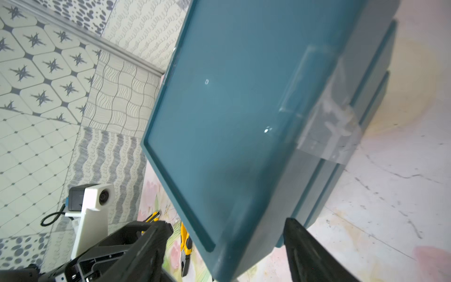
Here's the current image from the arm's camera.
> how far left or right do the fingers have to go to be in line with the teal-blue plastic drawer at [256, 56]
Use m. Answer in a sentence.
The TCP must translate sideways to align with the teal-blue plastic drawer at [256, 56], by 0.021 m right.
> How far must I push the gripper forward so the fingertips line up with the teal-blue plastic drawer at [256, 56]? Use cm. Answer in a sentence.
Moving straight along its axis, the tool tip reaches the level of the teal-blue plastic drawer at [256, 56] after 5.4 cm.
